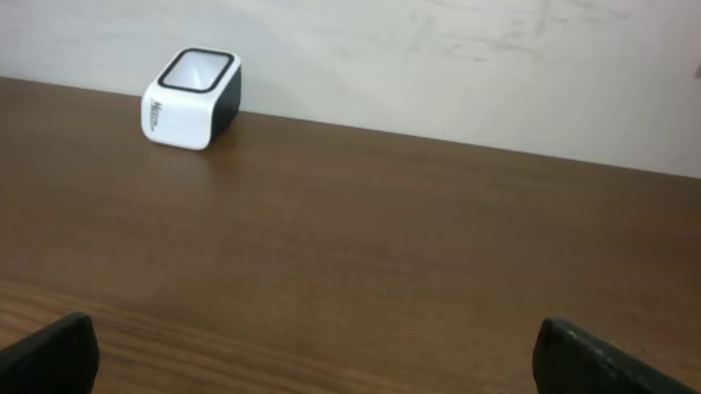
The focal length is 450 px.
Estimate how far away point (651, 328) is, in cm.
34.5
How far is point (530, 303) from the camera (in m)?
0.358
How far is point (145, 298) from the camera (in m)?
0.329
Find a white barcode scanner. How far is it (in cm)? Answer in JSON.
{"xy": [193, 96], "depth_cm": 51.7}
